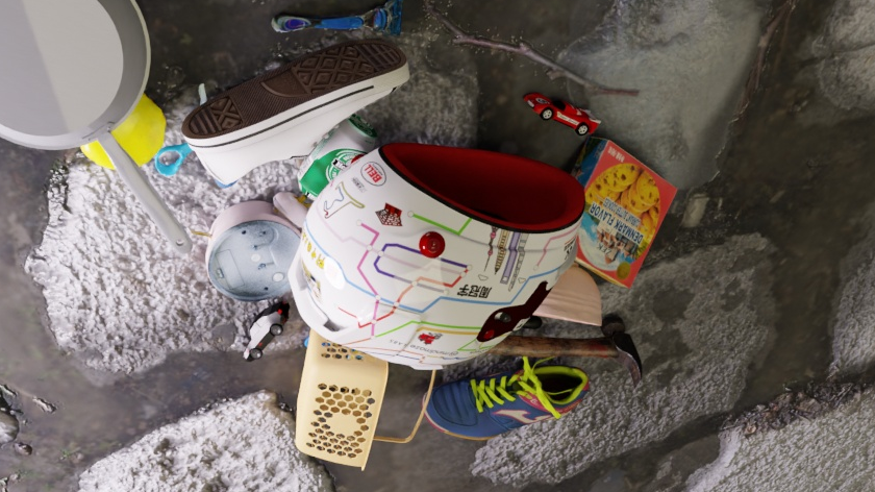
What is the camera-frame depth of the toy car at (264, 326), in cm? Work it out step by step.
Opposite edges: (288, 303), (243, 355)
Real size across the view ≈ 8.7 cm
Size in the image = √((288 - 243)² + (355 - 303)²) = 69 px
Focal length ≈ 960 px
Distance = focal length · real size / size in the image = 960 · 8.7 / 69 = 121.0 cm
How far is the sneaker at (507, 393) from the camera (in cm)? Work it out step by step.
Opposite edges: (429, 420), (587, 375)
Real size across the view ≈ 23.2 cm
Size in the image = √((587 - 429)² + (420 - 375)²) = 164 px
Distance = focal length · real size / size in the image = 960 · 23.2 / 164 = 135.8 cm
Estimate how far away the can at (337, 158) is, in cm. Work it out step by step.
Opposite edges: (299, 186), (371, 126)
Real size across the view ≈ 10.6 cm
Size in the image = √((371 - 299)² + (186 - 126)²) = 94 px
Distance = focal length · real size / size in the image = 960 · 10.6 / 94 = 108.3 cm
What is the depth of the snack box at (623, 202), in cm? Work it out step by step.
Opposite edges: (633, 156), (581, 265)
Real size across the view ≈ 15.1 cm
Size in the image = √((633 - 581)² + (265 - 156)²) = 121 px
Distance = focal length · real size / size in the image = 960 · 15.1 / 121 = 119.8 cm
